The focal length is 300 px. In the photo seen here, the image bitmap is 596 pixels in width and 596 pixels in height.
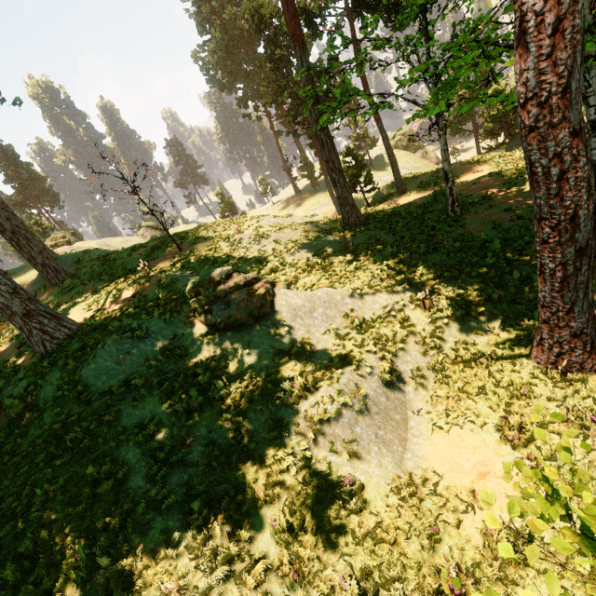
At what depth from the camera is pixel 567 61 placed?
4.35 meters

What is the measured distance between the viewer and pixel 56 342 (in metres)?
11.1

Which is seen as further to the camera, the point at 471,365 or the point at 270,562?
the point at 471,365

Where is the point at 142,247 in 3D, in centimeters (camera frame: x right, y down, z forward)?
(-1125, -368, 2162)

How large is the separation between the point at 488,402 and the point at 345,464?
3.90 metres

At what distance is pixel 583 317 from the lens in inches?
251

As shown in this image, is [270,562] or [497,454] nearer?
[270,562]

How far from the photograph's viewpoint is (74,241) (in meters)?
41.7

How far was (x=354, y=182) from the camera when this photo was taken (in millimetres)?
27922

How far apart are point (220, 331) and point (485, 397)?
7961mm

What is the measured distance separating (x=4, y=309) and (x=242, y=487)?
34.7 ft

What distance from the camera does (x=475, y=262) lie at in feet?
37.4

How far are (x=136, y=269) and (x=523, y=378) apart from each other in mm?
18727

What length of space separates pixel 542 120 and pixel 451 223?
10959mm

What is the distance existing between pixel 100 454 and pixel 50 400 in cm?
341

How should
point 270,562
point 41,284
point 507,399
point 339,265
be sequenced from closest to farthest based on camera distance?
point 270,562 → point 507,399 → point 339,265 → point 41,284

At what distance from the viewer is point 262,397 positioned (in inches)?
329

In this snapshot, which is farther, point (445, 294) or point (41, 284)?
point (41, 284)

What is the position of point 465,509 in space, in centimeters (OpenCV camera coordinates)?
(329, 417, 586)

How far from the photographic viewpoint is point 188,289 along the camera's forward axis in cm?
1014

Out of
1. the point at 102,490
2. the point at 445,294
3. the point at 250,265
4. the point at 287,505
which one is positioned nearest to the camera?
the point at 287,505

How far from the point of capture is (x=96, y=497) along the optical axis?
6605mm

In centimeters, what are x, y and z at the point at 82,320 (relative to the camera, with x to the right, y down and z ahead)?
(-944, 100, 1305)
